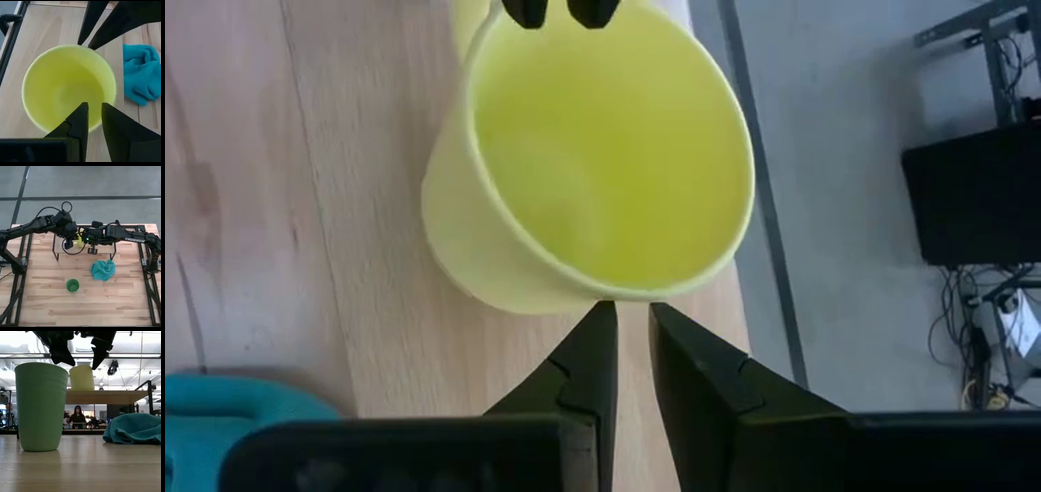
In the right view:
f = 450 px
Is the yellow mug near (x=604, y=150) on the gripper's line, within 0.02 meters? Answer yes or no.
No
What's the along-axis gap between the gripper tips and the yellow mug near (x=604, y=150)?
6.5 centimeters
